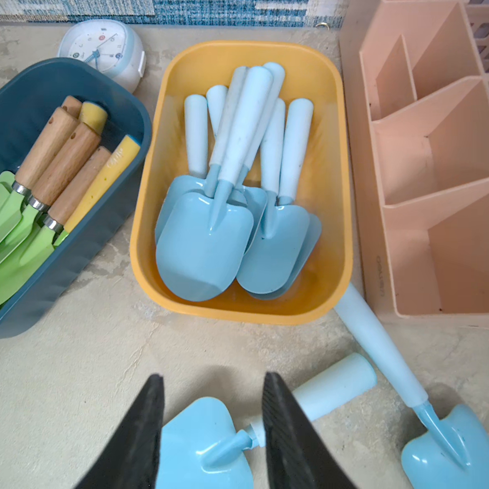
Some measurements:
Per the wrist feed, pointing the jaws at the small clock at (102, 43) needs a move up.
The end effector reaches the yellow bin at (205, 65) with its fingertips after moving 0.011 m to the left, 0.105 m up and 0.272 m forward.
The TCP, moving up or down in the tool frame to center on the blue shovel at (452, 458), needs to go 0.137 m down.
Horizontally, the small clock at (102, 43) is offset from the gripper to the left.
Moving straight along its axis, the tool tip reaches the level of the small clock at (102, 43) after 0.333 m.
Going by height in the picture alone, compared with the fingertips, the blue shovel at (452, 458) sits lower.
